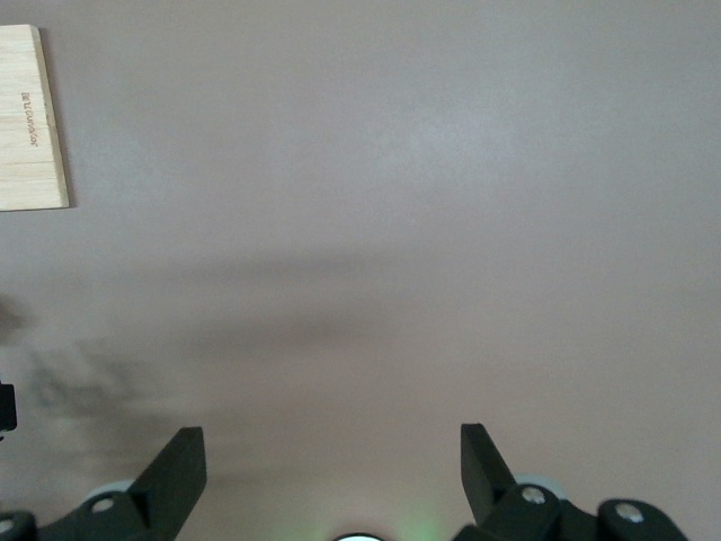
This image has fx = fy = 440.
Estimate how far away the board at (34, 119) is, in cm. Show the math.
True span ≈ 23.9 cm
Edges: (34, 27), (34, 209)
Span in pixels = 209 - 27 = 182 px
Distance = focal length × true span / span in pixels = 440 × 23.9 / 182 = 57.8 cm
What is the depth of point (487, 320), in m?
0.633
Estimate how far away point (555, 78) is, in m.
0.569
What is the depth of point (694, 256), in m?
0.605
